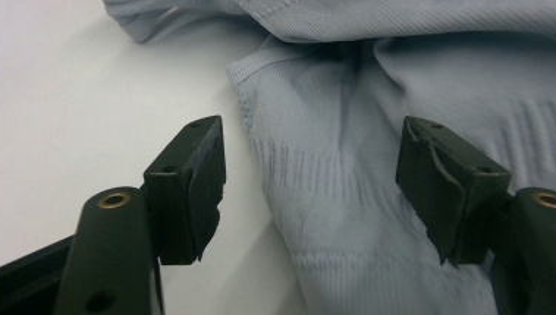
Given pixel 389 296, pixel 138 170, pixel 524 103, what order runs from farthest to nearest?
1. pixel 138 170
2. pixel 524 103
3. pixel 389 296

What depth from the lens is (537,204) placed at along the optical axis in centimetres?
6.7

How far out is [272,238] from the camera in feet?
0.435

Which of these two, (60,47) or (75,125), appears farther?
(60,47)

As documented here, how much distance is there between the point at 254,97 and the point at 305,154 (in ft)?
0.140

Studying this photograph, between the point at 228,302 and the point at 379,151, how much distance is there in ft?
0.282

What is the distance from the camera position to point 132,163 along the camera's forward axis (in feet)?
0.499

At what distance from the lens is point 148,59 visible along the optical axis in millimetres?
186

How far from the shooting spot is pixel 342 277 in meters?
0.099

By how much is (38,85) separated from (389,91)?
0.187 metres

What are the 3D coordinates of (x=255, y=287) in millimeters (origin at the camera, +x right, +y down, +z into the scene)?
(-8, 50, 123)

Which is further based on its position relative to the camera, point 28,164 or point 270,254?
point 28,164

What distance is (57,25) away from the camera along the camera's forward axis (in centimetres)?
20.3

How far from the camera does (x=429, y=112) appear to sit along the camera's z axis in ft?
0.424

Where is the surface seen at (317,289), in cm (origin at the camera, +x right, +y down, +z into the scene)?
(1.2, 4.1, 9.9)

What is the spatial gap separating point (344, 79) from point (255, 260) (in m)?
0.099

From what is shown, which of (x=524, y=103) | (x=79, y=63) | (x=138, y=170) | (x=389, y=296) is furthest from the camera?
(x=79, y=63)

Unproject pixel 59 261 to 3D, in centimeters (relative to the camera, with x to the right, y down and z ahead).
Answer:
(-4.4, 2.1, 6.5)

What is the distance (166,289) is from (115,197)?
0.065 meters

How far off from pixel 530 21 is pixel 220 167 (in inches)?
4.78

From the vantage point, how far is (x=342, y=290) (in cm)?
9.8

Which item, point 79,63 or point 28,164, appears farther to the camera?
point 79,63

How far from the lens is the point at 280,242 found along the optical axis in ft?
0.430
